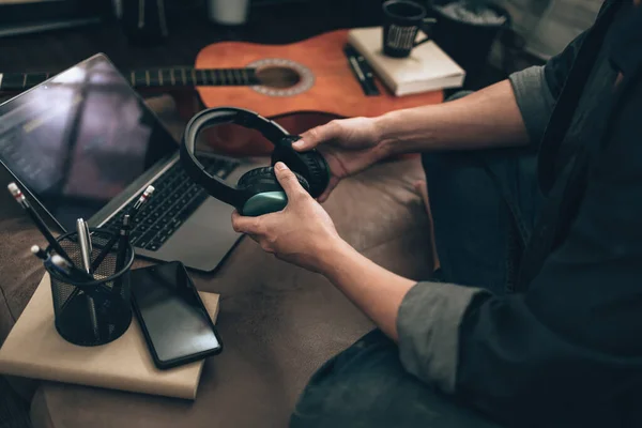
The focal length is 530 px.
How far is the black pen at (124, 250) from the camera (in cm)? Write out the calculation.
Edge pixels: (127, 214), (119, 287)
Real size parallel to the image plane ≈ 9.0 cm
Apparent size = √((127 - 119)² + (287 - 214)²) = 73 px
Depth = focal length × real size / apparent size = 530 × 9.0 / 73 = 65.3 cm
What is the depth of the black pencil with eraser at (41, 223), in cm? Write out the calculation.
Edge pixels: (9, 183), (70, 264)
Real size parallel to the image plane ≈ 11.1 cm
Apparent size = √((70 - 9)² + (264 - 183)²) = 101 px
Depth = focal length × real size / apparent size = 530 × 11.1 / 101 = 58.2 cm
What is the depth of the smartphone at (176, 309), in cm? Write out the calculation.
Edge pixels: (154, 264), (193, 362)
Real size parallel to the image plane ≈ 14.4 cm
Apparent size = √((193 - 154)² + (362 - 264)²) = 105 px
Depth = focal length × real size / apparent size = 530 × 14.4 / 105 = 72.7 cm
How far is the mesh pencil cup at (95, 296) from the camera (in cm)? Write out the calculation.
Edge pixels: (90, 228), (90, 346)
Real size parallel to the image plane ≈ 15.2 cm
Apparent size = 346 - 228 = 118 px
Depth = focal length × real size / apparent size = 530 × 15.2 / 118 = 68.3 cm
